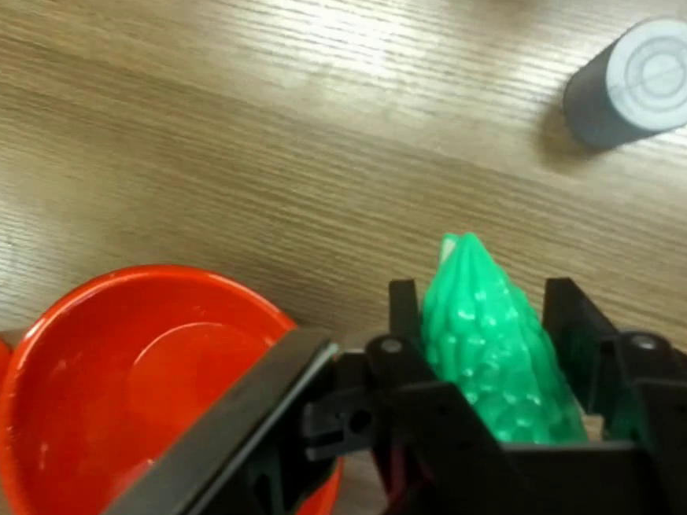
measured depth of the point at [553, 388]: 0.142m
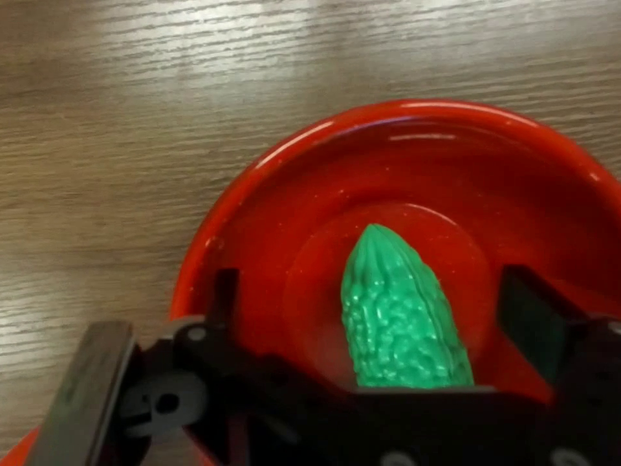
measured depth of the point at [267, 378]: 0.090m
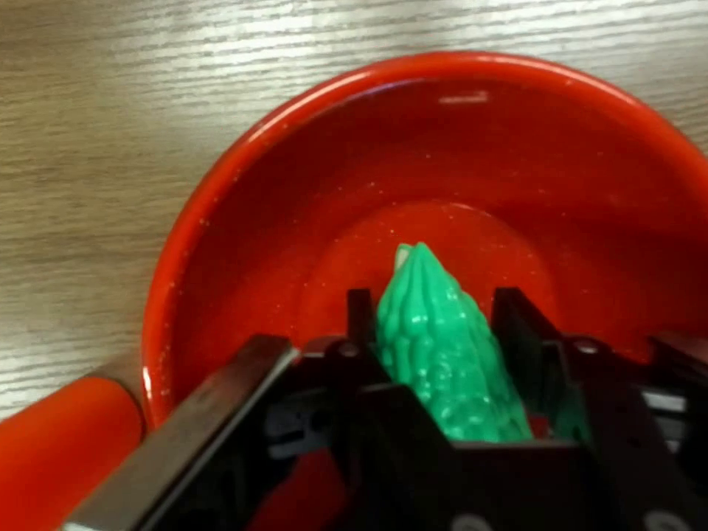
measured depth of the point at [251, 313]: 0.176m
